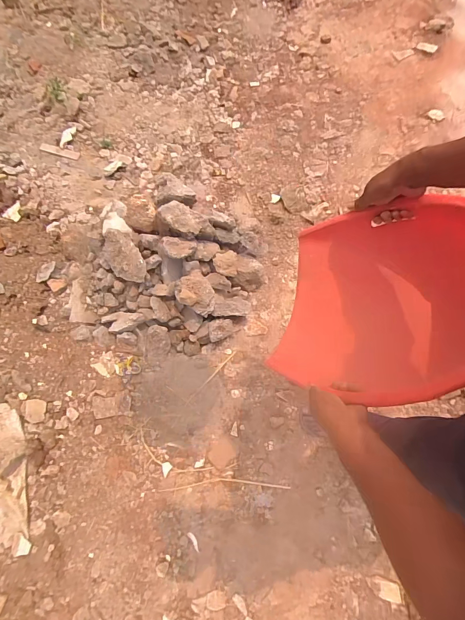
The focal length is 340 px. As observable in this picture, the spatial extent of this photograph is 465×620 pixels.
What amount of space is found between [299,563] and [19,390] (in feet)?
4.04

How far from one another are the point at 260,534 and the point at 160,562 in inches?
14.61

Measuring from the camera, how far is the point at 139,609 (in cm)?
114.6

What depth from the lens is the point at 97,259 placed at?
670 mm

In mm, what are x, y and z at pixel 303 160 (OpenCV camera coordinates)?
(364, -760, 1710)

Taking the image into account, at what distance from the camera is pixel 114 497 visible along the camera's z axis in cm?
126.1

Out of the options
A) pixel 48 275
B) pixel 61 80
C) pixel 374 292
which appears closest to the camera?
pixel 374 292

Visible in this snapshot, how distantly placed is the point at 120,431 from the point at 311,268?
99.3 centimetres

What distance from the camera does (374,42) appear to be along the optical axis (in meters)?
2.04

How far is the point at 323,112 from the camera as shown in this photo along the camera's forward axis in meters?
1.85

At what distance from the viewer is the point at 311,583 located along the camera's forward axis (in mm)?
1129

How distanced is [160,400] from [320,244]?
90.8cm

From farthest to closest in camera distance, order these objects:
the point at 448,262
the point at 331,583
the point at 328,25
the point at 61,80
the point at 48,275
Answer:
1. the point at 328,25
2. the point at 61,80
3. the point at 48,275
4. the point at 331,583
5. the point at 448,262

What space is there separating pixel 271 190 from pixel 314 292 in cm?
102.0

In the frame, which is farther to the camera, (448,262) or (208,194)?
(208,194)

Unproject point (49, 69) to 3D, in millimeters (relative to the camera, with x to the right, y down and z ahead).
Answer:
(-1068, -1403, 1961)

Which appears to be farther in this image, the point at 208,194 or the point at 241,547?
the point at 208,194

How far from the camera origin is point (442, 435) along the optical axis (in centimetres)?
62.6

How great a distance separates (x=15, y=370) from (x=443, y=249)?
1545 millimetres

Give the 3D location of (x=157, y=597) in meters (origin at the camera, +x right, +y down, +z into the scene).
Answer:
(-0.255, 0.984, 1.152)

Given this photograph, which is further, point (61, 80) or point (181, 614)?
point (61, 80)

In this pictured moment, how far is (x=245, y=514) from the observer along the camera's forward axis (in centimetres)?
120.8

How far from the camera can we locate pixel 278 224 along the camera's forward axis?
5.199ft
